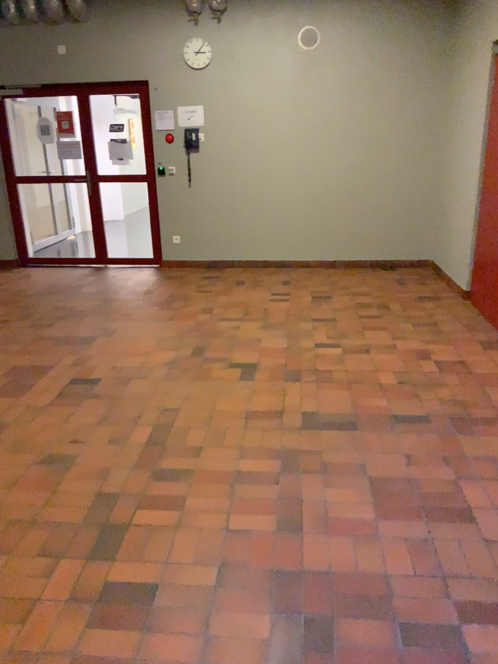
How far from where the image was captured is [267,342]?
13.9 feet

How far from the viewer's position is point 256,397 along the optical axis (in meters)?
3.36

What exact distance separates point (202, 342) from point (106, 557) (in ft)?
7.56

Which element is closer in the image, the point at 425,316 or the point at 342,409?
the point at 342,409

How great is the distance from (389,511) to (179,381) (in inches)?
66.6

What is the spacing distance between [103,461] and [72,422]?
48 centimetres

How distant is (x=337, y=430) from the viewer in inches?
117

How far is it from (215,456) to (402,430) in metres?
1.01

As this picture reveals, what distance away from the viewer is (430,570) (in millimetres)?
2002

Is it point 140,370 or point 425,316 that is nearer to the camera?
point 140,370

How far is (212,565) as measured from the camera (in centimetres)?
204

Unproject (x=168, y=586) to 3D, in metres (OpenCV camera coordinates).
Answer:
(-0.28, 0.93, 1.95)

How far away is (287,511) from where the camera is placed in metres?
2.33

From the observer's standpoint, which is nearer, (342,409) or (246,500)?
(246,500)

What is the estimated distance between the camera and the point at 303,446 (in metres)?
2.82

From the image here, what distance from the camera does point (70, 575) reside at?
2.00m

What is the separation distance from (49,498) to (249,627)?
112cm

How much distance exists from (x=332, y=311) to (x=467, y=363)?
1410mm

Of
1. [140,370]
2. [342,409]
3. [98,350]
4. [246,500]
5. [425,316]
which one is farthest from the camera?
[425,316]

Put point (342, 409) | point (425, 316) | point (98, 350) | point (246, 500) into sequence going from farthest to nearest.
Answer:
point (425, 316), point (98, 350), point (342, 409), point (246, 500)

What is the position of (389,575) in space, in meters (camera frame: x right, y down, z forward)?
(0.51, 0.90, 1.98)

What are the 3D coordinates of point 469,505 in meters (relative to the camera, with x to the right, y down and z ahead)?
(0.94, 0.77, 2.34)

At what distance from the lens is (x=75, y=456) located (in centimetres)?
276
